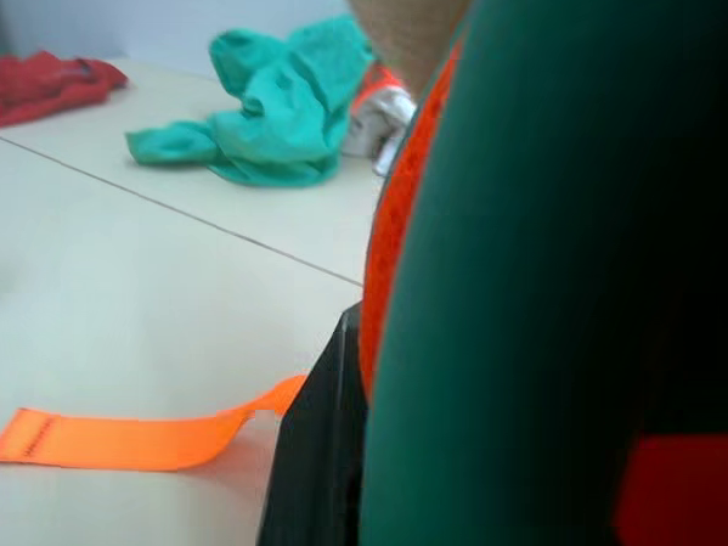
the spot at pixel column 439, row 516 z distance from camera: 5.3 centimetres
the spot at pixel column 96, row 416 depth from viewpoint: 19.5 centimetres
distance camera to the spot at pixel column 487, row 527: 5.2 centimetres
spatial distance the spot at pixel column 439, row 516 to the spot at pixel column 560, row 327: 2.5 centimetres
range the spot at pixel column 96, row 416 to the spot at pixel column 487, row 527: 19.1 centimetres
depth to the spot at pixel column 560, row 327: 4.7 centimetres
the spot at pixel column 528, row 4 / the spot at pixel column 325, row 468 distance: 5.8 centimetres
